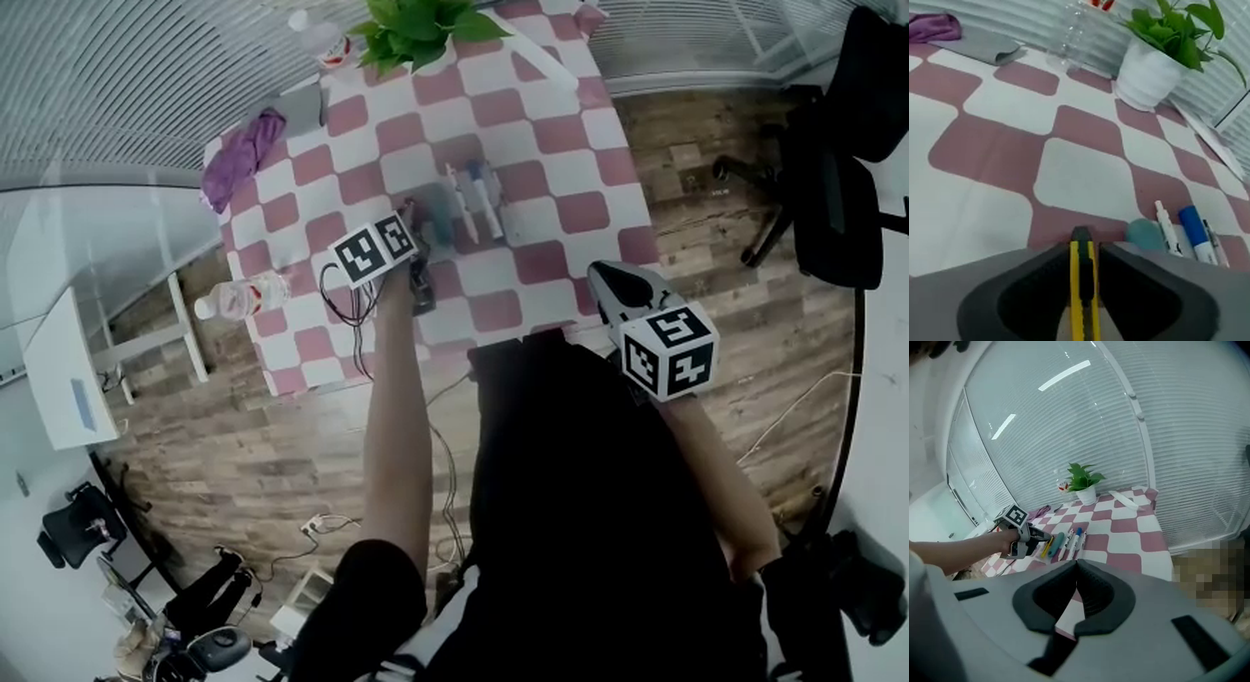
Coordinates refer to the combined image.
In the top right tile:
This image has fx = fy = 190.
Query: Compare the depth of the white marker at (1170, 227) and the plant at (1177, 33). Which is farther?
Result: The plant lies farther out.
Query: Compare the depth of the white pot at (1148, 77) and the teal pen at (1145, 235). Which is farther?
Result: The white pot lies farther out.
Query: What distance separates the blue marker at (1194, 233) from the camera?
Result: Looks like 15.8 centimetres.
Query: how wide would u say the white pot at (1148, 77) is
Result: About 8.5 centimetres, judging by the image.
